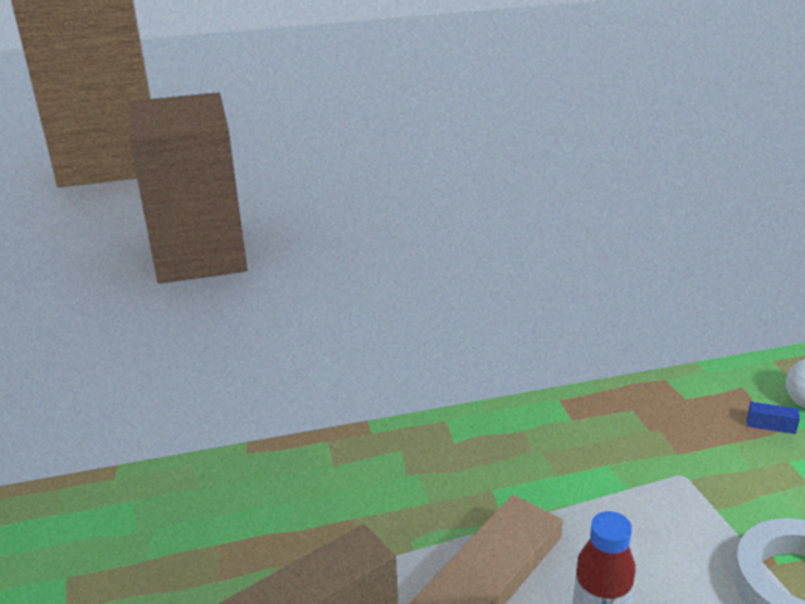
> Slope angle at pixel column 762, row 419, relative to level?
~88 degrees
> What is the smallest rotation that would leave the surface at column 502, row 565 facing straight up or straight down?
~0 degrees
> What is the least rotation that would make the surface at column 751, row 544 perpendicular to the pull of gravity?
~0 degrees
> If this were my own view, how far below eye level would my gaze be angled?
~32 degrees
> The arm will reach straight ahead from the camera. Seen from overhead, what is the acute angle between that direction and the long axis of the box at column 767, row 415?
~72 degrees
